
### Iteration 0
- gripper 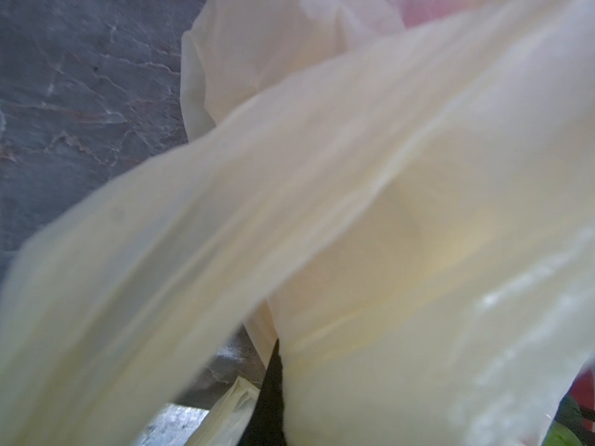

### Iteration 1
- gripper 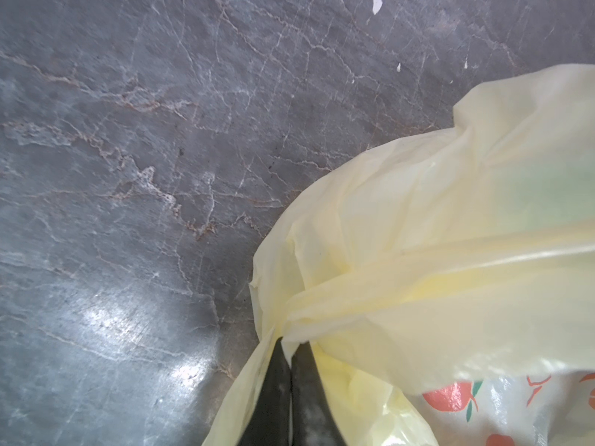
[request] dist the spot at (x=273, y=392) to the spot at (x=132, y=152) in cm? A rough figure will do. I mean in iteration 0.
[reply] 9 centimeters.
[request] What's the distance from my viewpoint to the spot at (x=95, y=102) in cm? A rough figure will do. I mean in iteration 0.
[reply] 9 centimeters.
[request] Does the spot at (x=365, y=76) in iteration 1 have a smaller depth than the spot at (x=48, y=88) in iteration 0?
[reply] No.
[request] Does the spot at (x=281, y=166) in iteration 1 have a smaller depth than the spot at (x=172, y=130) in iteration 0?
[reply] No.
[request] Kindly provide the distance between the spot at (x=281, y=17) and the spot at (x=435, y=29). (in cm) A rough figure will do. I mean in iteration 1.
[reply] 10 centimeters.
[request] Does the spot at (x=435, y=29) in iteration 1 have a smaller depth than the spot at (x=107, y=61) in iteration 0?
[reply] No.
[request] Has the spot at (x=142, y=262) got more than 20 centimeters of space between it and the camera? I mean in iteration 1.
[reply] No.
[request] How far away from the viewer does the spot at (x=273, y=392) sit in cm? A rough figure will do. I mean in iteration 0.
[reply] 7 centimeters.
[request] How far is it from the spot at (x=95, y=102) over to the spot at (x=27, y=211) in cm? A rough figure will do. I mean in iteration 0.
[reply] 4 centimeters.
